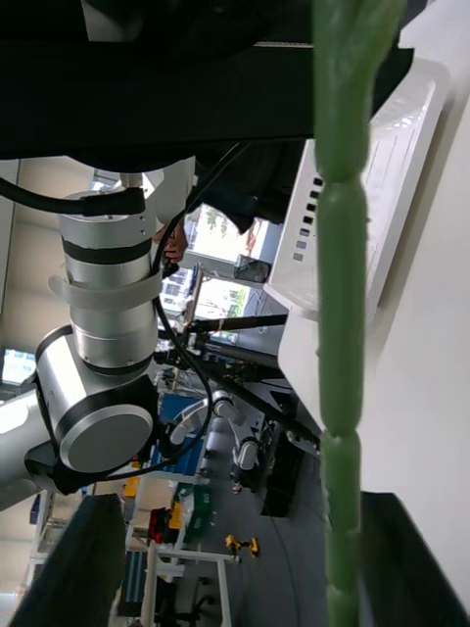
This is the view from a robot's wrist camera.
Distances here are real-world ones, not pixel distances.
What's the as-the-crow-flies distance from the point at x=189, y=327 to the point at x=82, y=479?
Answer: 0.95 meters.
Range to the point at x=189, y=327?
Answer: 1.29 meters.
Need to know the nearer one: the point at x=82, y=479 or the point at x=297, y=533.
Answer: The point at x=82, y=479.
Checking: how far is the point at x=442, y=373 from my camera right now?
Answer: 0.42 meters.
